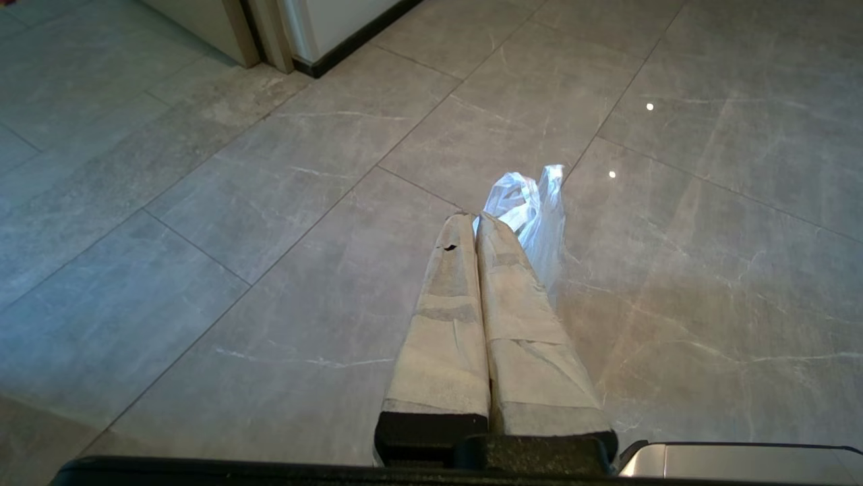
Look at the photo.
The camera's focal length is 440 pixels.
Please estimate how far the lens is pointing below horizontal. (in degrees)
55°
